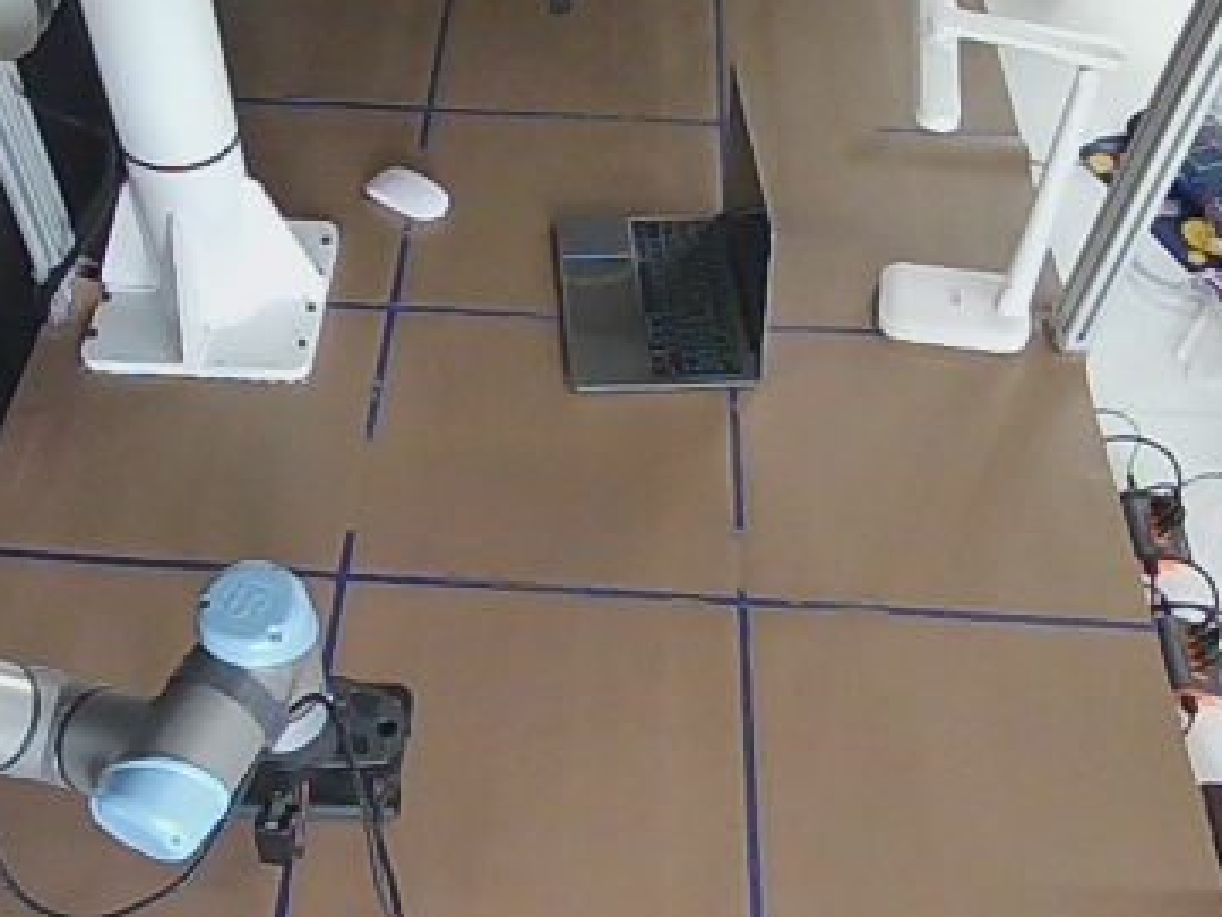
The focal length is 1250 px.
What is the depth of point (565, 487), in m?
1.327
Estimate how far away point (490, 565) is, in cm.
126.1
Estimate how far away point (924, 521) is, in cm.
130.1
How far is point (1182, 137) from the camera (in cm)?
120.1
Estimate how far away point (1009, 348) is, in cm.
143.5
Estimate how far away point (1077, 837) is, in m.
1.094
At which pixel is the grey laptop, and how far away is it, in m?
(683, 297), 1.493 m
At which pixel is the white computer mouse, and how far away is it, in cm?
(415, 195), 157.0 cm
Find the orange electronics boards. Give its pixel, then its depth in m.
(1193, 640), 1.288 m
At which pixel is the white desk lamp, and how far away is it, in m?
(918, 307), 1.453 m
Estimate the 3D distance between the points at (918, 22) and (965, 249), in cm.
40.3
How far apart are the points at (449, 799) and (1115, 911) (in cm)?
57.3
